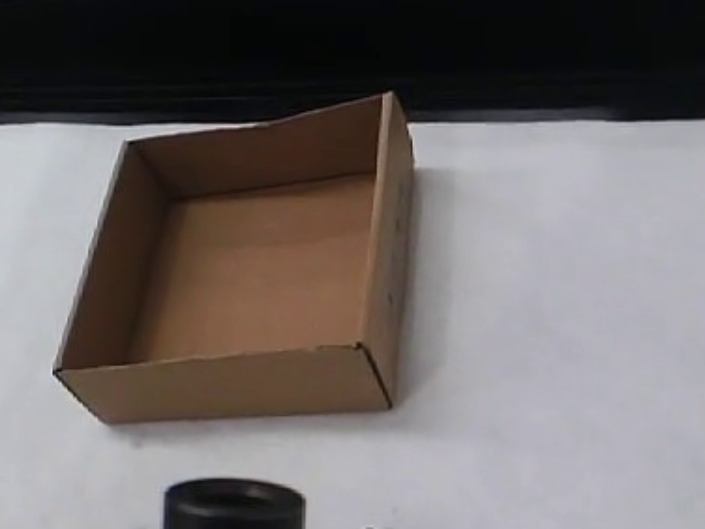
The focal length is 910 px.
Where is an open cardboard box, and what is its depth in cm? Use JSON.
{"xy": [254, 377], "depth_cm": 38.9}
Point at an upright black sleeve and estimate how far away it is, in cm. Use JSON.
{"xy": [233, 520], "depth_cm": 10.4}
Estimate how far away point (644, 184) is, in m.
0.41
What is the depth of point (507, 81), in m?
0.49
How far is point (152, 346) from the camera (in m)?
0.47
